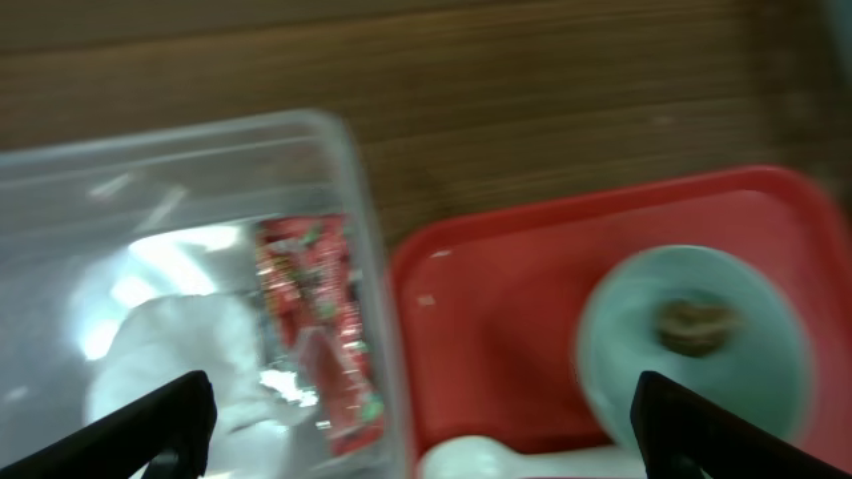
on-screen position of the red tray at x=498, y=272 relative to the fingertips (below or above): Above.
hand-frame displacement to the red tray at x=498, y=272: 1.8 inches right, 2.6 inches down and 6.5 inches forward.
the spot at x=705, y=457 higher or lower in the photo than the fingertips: Lower.
